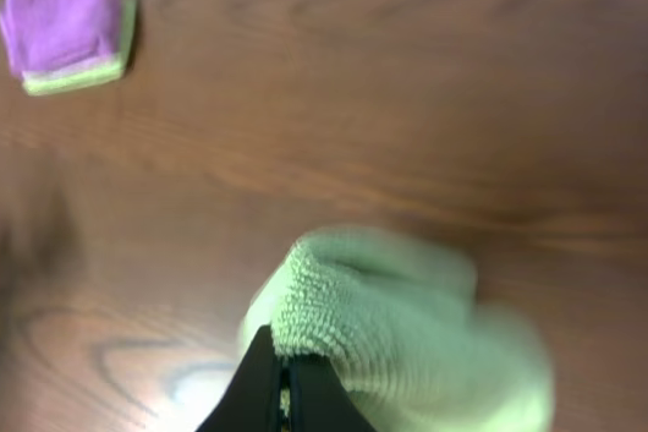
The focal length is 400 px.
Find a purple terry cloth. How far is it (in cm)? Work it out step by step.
Location: (60, 26)
Opposite edges: (3, 33), (119, 33)
Size in the image = 119 − 3 = 116 px
Actual size ≈ 14.9 cm
Depth = focal length × actual size ÷ size in the image = 400 × 14.9 ÷ 116 = 51.4 cm
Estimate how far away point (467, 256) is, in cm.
37.7
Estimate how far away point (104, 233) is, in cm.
48.2
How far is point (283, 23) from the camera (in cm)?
50.8
